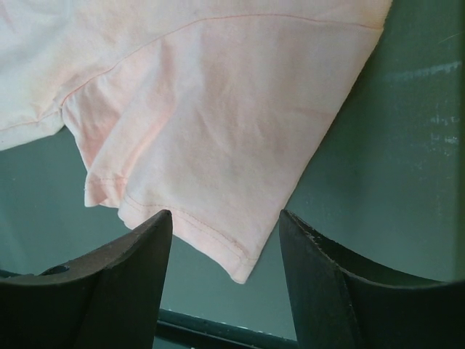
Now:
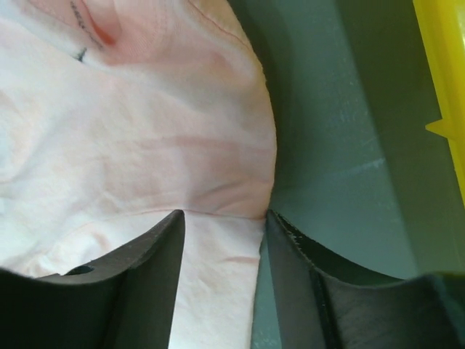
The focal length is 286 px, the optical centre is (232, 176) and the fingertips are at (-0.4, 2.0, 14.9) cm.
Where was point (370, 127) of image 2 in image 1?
[455, 19]
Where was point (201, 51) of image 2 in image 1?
out of view
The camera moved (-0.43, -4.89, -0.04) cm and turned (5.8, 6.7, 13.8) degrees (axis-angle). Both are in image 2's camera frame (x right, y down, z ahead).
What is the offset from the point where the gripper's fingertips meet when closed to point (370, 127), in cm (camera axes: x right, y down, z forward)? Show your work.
Same point in image 1: (455, 19)
Lens distortion: small
Corrected for the turn = (455, 19) rotated by (-5.8, -6.7, -13.8) degrees = (362, 25)
Parallax in y = 25 − 127 = -102 px
Pixels from centre = 25 − 176 = -151 px
Depth = (focal length × move down − pixels from centre × move ahead) / parallax = (286 × (-4.89) − (-151) × (-0.04)) / (-102) = (-1398.54 − 6.04) / (-102) = -1404.58 / (-102) = 13.8 cm
Right of the camera = (x − centre x) × depth / focal length = (370 − 232) × 13.8 / 286 = 6.7 cm
Down from the camera = (y − centre y) × depth / focal length = (127 − 176) × 13.8 / 286 = -2.4 cm
Offset = (right, down, depth) − fingertips = (6.7, -2.4, 13.8) − (-0.4, 2.0, 14.9) = (7.1, -4.4, -1.1) cm
Between the fingers? no
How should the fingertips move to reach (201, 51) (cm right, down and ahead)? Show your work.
Same point in image 1: out of view, so can't triangulate
Estimated depth ≈ 13.3 cm
Right of the camera = (x − centre x) × depth / focal length = (201 − 232) × 13.3 / 286 = -1.4 cm
Down from the camera = (y − centre y) × depth / focal length = (51 − 176) × 13.3 / 286 = -5.8 cm
Offset = (right, down, depth) − fingertips = (-1.4, -5.8, 13.3) − (-0.4, 2.0, 14.9) = (-1.0, -7.8, -1.6) cm
Between the fingers? no
